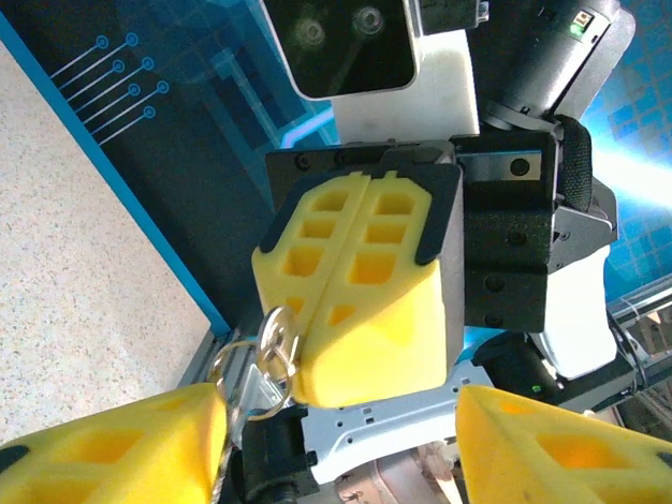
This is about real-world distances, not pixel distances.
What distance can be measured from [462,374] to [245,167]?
434 millimetres

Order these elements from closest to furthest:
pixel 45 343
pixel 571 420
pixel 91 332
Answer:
pixel 571 420 → pixel 45 343 → pixel 91 332

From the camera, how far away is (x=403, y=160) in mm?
127

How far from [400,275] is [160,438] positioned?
2.22 inches

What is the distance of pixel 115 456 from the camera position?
2.78 inches

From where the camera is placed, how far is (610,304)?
696 mm

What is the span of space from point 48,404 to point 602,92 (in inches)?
30.23

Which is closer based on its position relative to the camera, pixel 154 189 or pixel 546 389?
pixel 546 389

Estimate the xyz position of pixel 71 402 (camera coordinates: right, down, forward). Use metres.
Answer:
(-0.239, 0.136, 0.372)

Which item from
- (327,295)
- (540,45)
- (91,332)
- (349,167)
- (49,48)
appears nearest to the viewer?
(327,295)

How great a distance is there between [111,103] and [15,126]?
16.3 cm

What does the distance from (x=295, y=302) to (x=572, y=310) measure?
297 mm

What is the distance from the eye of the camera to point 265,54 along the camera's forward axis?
59.8 cm

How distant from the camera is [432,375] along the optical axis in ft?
0.328

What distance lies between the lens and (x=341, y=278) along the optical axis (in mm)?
98

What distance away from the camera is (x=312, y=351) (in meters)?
0.086

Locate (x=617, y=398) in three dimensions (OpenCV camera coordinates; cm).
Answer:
(27.3, 14.2, 40.2)

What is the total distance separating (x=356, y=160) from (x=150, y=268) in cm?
52.0

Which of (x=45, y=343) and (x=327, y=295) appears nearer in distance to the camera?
(x=327, y=295)

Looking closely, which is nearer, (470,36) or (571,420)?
(571,420)

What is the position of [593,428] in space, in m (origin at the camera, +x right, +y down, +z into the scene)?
(0.043, 0.030, 0.069)

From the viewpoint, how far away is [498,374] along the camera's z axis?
0.421 metres

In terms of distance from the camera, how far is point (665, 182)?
2.102 ft
